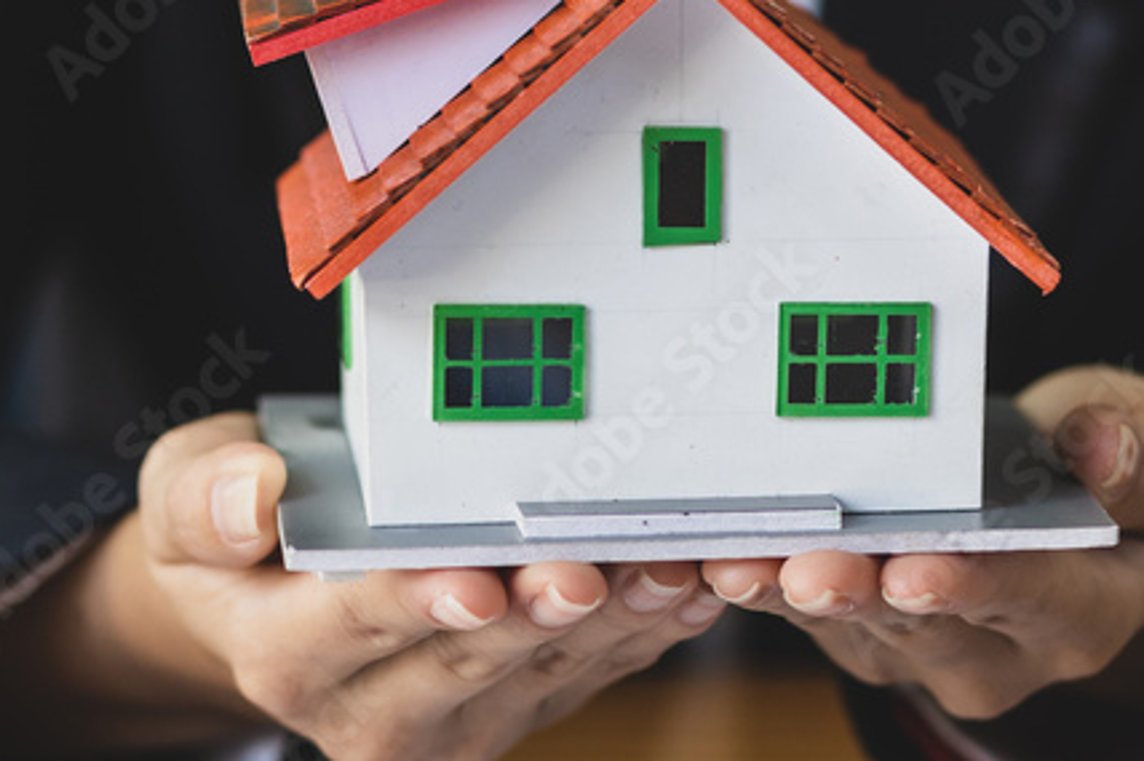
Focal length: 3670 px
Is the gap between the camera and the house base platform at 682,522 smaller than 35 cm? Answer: no
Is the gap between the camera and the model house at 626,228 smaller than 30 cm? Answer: no
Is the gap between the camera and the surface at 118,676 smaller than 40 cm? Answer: no
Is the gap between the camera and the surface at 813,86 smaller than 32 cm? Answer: no
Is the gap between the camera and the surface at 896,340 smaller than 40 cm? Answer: no
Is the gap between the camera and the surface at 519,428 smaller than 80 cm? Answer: yes
